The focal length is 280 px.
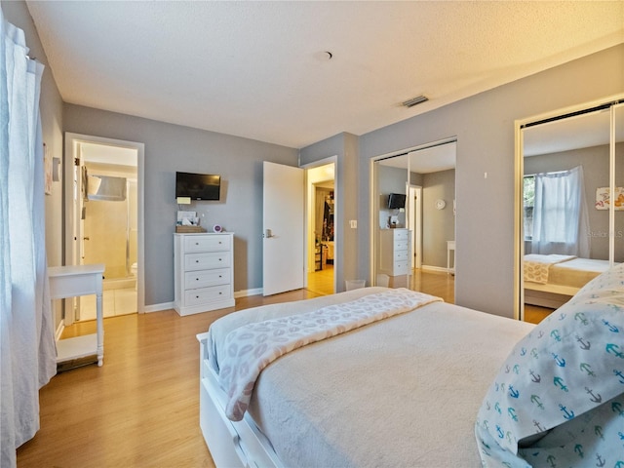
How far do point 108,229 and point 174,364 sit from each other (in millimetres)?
4168

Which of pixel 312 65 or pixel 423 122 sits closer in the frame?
pixel 312 65

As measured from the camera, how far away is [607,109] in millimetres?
2104

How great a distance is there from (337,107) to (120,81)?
2.13m

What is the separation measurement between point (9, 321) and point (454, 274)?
3369 mm

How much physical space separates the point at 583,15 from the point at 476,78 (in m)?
0.77

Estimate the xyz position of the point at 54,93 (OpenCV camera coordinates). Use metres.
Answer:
(-2.38, -1.30, 2.56)

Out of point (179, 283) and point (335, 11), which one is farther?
point (179, 283)

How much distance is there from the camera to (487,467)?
58 centimetres

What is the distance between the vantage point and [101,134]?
3236 millimetres

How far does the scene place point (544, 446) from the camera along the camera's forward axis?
59 centimetres

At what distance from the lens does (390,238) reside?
3.92 meters

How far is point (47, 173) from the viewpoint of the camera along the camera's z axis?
226 cm

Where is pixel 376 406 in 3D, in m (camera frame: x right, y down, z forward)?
(0.18, 0.49, 0.79)

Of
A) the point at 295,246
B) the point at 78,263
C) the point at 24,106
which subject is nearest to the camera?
the point at 24,106

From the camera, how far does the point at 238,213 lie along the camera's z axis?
423 centimetres

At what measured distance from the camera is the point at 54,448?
1429 mm

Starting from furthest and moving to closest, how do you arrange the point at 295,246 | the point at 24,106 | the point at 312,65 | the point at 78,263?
1. the point at 295,246
2. the point at 78,263
3. the point at 312,65
4. the point at 24,106

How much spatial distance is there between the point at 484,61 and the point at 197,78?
2.43 metres

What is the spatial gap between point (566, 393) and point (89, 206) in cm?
642

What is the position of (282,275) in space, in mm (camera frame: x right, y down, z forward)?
(-474, 661, 4434)

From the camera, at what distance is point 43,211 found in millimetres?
1689

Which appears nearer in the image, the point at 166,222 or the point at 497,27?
the point at 497,27
